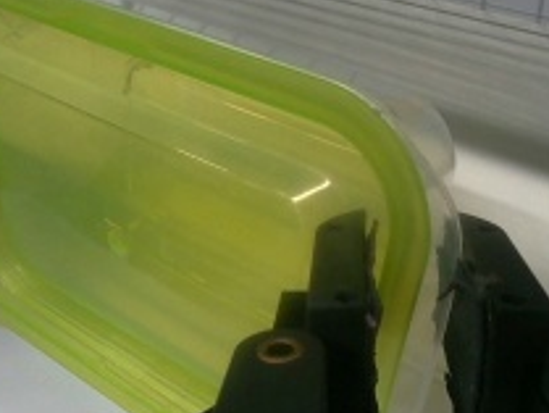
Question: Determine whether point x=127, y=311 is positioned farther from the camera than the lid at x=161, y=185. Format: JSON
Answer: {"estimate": true}

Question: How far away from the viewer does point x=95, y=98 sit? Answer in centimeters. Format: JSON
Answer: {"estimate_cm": 15.5}

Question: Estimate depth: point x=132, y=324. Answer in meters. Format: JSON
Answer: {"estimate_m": 0.187}

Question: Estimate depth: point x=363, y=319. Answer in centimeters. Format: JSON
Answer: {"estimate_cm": 7.3}

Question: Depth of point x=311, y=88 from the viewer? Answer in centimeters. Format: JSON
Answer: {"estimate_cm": 9.0}

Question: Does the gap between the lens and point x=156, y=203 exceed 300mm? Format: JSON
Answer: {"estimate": false}

